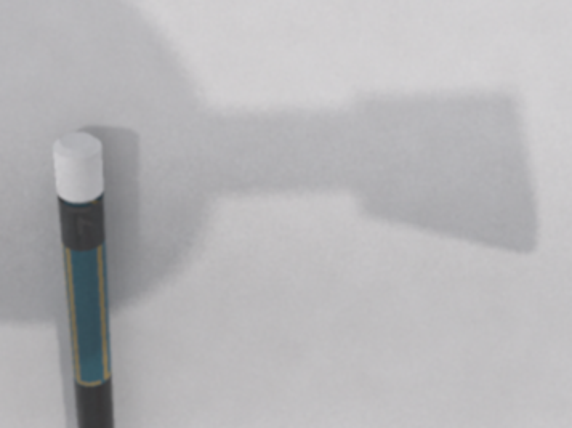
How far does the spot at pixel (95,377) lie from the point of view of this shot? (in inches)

6.2 inches

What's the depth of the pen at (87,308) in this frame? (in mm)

147 millimeters

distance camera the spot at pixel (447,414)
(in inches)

6.8 inches

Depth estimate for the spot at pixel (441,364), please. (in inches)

6.4 inches

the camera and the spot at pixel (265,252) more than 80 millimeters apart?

yes

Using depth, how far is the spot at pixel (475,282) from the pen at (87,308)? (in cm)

7.2 centimeters

